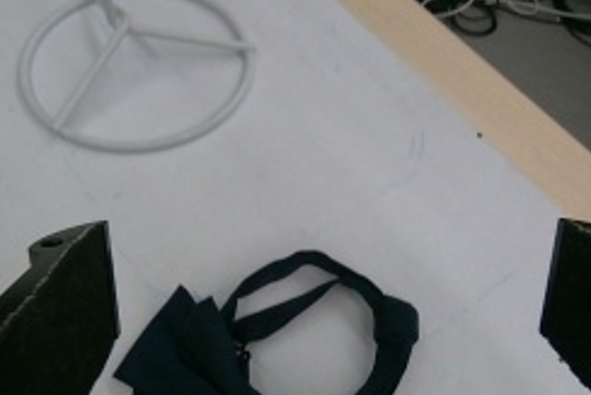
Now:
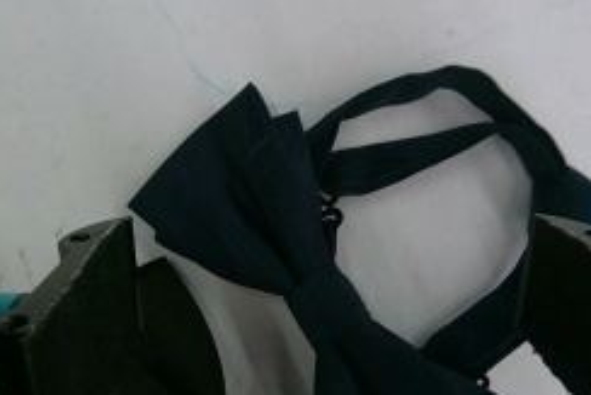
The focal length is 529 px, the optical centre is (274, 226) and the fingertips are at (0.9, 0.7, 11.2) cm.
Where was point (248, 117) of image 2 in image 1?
[181, 306]
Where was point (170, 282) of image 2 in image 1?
out of view
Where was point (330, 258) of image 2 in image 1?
[245, 379]
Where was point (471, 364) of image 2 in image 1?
out of view
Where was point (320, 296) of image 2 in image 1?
out of view
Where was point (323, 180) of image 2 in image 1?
[234, 334]
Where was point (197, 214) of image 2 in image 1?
[158, 371]
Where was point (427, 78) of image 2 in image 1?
[289, 261]
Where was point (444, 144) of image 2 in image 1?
[309, 297]
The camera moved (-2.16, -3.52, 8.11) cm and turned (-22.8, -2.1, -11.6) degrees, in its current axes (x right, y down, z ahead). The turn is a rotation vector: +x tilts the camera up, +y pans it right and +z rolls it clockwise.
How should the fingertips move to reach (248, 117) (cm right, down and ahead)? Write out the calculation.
Same point in image 1: (181, 306)
Lens distortion: small
Without the rotation = (181, 306) rotated by (22.8, 2.1, 11.6) degrees = (206, 75)
Parallax in x = 206 - 248 = -42 px
Pixels from centre = 206 - 274 = -68 px
Depth = (focal length * move right - pixels from centre * move ahead) / parallax = (529 * (-2.16) - (-68) * 8.11) / (-42) = (-1142.64 - (-551.48)) / (-42) = -591.16 / (-42) = 14.1 cm
Right of the camera = (x - centre x) * depth / focal length = (248 - 274) * 14.1 / 529 = -0.7 cm
Down from the camera = (y - centre y) * depth / focal length = (117 - 226) * 14.1 / 529 = -2.9 cm
From the fingertips = (right, down, depth) - fingertips = (-0.7, -2.9, 14.1) - (0.9, 0.7, 11.2) = (-1.6, -3.6, 2.9) cm
Between the fingers? no
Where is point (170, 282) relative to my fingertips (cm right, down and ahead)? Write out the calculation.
Same point in image 1: out of view, so can't triangulate
Estimated depth ~ 14.1 cm
Right of the camera = (x - centre x) * depth / focal length = (170 - 274) * 14.1 / 529 = -2.8 cm
Down from the camera = (y - centre y) * depth / focal length = (282 - 226) * 14.1 / 529 = 1.5 cm
From the fingertips = (right, down, depth) - fingertips = (-2.8, 1.5, 14.1) - (0.9, 0.7, 11.2) = (-3.7, 0.8, 2.9) cm
Between the fingers? no
